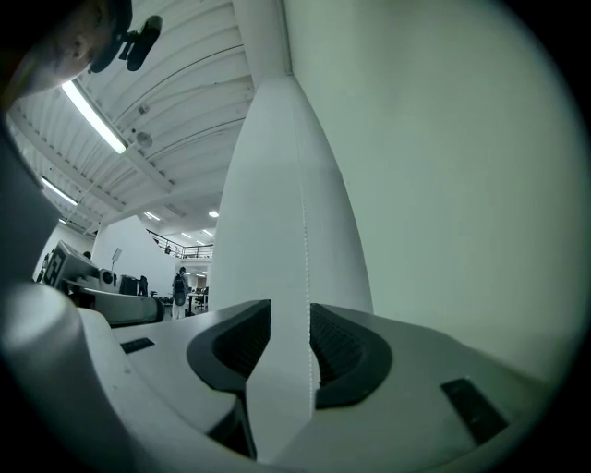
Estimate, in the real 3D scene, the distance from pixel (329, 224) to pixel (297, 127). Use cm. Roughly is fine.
About 28 cm.
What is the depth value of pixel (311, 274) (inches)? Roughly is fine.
About 7 in.
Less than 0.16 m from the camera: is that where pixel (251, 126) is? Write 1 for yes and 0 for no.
0
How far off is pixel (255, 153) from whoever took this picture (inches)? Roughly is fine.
About 11 in.
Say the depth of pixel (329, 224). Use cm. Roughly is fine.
About 20 cm.
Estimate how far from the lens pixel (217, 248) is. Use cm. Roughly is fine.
About 22 cm.
